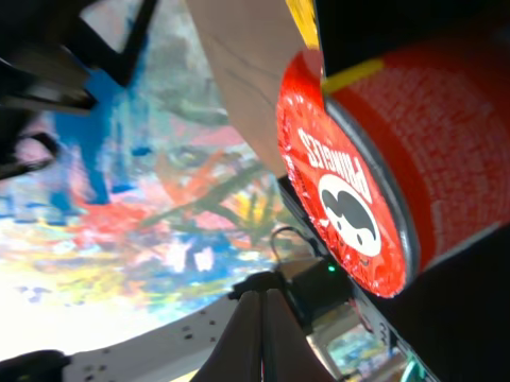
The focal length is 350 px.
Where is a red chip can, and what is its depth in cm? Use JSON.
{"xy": [453, 136], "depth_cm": 8.1}
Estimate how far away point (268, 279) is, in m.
0.468
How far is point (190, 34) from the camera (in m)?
1.006
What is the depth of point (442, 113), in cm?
8.2
